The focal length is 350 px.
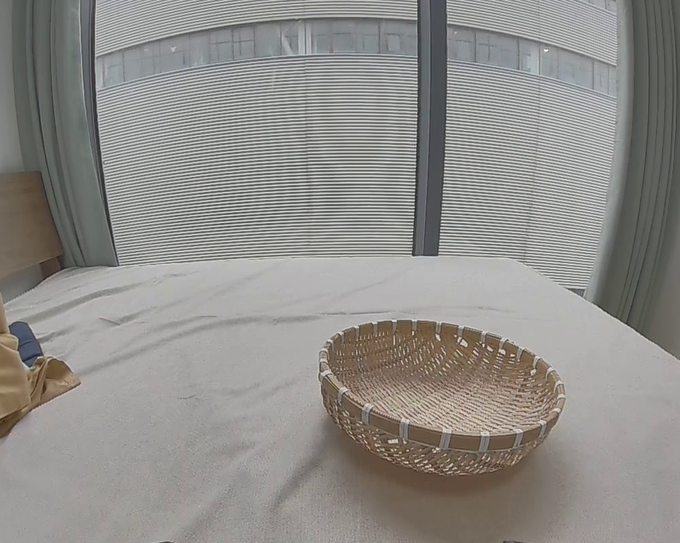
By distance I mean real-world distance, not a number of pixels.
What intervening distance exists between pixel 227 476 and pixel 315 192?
1.32 meters

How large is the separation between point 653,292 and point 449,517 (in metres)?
1.74

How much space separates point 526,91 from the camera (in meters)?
1.32

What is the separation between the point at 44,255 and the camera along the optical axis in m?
1.25

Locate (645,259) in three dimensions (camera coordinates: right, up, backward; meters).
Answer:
(1.337, 0.139, -1.290)

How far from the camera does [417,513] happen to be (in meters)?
0.25

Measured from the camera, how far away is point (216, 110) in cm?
142.4

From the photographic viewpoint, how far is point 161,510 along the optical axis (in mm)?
253

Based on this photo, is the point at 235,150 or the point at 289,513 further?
the point at 235,150

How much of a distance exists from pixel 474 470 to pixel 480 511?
4.3 centimetres

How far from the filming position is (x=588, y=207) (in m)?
1.40

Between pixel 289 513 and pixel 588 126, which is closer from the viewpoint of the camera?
pixel 289 513

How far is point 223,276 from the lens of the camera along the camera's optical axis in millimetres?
1107

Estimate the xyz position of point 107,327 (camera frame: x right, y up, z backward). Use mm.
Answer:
(-529, -100, -707)

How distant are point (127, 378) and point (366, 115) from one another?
1.33 metres

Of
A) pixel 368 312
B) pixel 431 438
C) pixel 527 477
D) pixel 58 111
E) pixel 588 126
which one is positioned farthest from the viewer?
pixel 588 126

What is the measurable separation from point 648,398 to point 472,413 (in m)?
0.32

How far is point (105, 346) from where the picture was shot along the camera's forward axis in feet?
2.02

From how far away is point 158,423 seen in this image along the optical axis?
0.39 metres

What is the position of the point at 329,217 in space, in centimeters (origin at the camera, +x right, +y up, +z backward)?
(-4.4, 22.9, -153.2)

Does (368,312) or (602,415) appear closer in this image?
(602,415)

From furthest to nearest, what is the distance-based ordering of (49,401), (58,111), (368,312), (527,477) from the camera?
(58,111)
(368,312)
(49,401)
(527,477)

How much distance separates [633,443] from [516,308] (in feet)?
1.63
